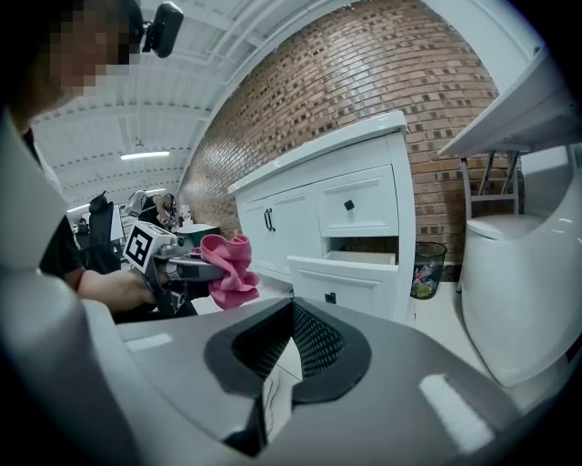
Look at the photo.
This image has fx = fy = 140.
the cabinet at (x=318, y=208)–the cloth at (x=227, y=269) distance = 439 mm
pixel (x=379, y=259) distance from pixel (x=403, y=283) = 119 mm
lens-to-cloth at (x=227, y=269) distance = 179 mm
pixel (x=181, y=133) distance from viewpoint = 2461 mm
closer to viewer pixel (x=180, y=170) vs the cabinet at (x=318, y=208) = The cabinet at (x=318, y=208)
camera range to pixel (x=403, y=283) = 380 mm
